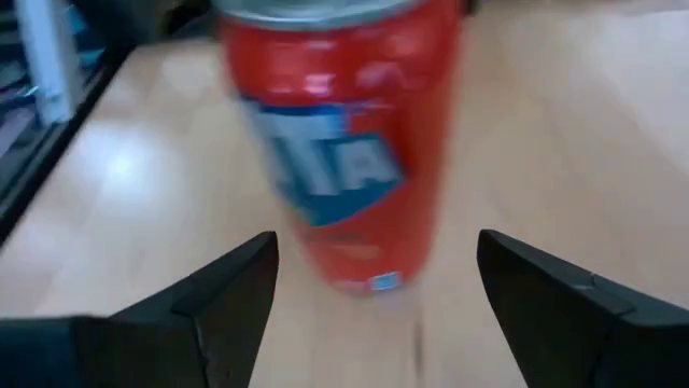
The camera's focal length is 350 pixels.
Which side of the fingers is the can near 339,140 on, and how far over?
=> left by 1.1 cm
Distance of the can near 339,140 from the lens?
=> 8.7 cm
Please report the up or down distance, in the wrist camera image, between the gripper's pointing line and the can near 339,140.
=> up by 3.8 cm
